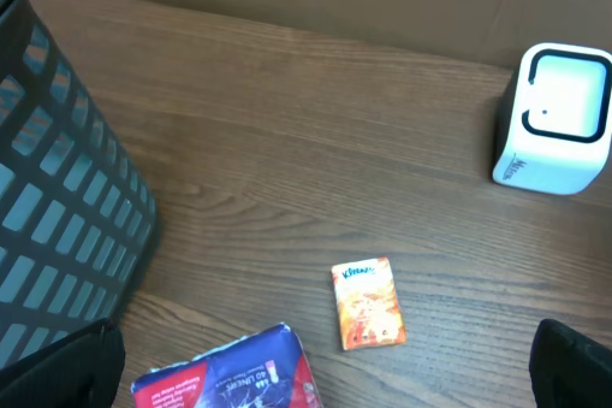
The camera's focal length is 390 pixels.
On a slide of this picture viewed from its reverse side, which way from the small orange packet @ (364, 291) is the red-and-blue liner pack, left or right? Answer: Right
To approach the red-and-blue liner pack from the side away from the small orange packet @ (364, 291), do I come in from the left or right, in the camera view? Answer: Left
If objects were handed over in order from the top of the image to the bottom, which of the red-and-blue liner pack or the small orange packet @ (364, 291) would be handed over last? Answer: The red-and-blue liner pack
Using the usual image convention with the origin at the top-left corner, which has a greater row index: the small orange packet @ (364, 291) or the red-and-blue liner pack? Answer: The red-and-blue liner pack
